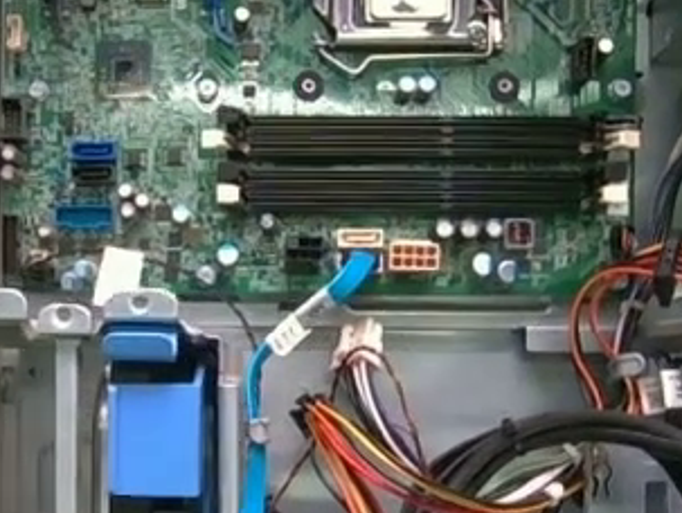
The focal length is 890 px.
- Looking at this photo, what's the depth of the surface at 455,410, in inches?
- 14.1 inches
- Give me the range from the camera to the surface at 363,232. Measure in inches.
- 13.6 inches
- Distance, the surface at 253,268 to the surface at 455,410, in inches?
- 3.9 inches
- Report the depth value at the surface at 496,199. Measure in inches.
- 13.9 inches
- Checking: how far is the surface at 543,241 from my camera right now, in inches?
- 14.0 inches
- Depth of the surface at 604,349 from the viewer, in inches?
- 13.2 inches
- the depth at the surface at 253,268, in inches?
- 13.7 inches
